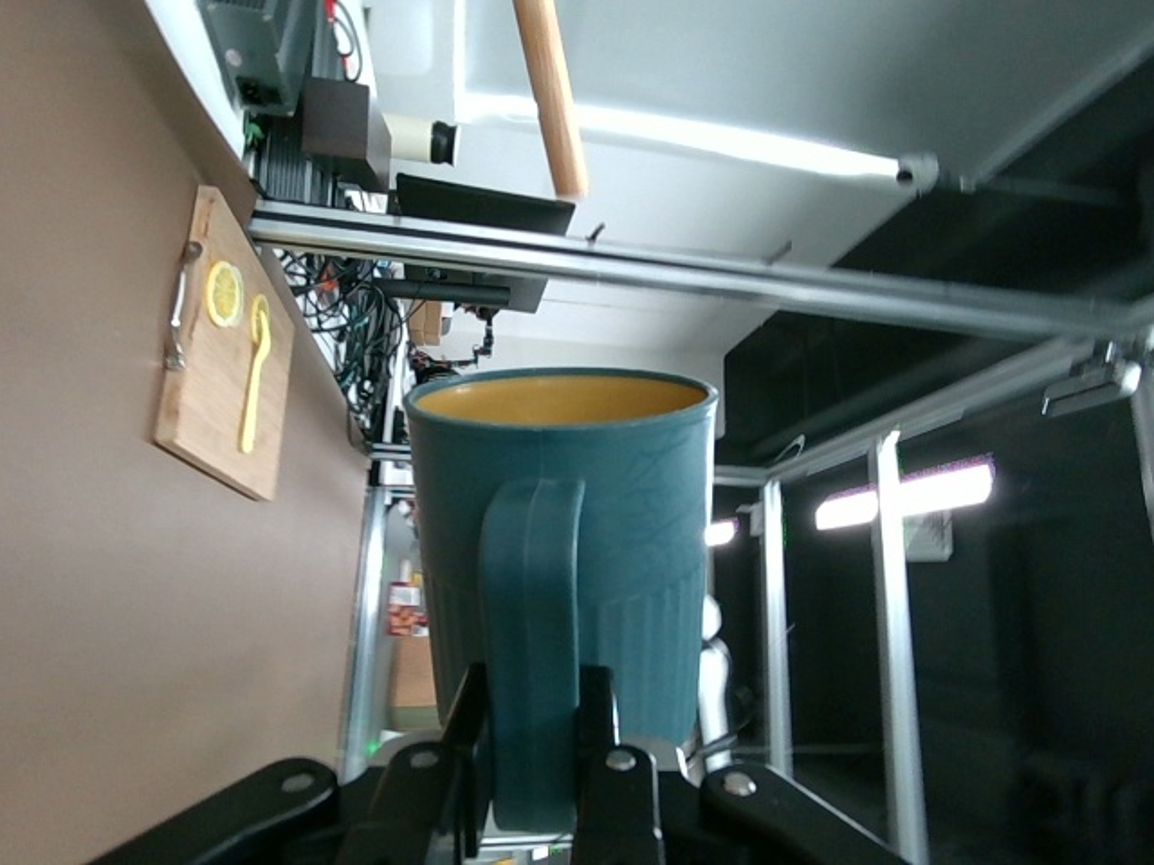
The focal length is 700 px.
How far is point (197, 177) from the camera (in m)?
0.615
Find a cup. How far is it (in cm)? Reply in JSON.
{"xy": [563, 478], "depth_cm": 13.0}
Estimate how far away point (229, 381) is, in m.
0.692
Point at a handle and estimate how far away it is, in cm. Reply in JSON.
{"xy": [531, 518], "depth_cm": 12.4}
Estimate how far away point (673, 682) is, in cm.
15.4
